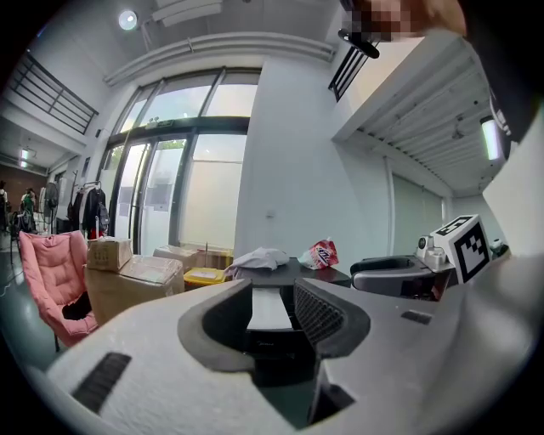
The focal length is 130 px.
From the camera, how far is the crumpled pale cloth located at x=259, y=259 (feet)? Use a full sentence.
The distance from the camera to the crumpled pale cloth located at x=259, y=259 is 2.2 ft.
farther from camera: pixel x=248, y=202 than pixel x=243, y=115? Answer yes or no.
no
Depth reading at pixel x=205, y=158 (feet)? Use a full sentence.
Measured from the camera, pixel x=205, y=158 is 5.6 ft away.
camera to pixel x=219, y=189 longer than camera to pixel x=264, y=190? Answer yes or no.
yes
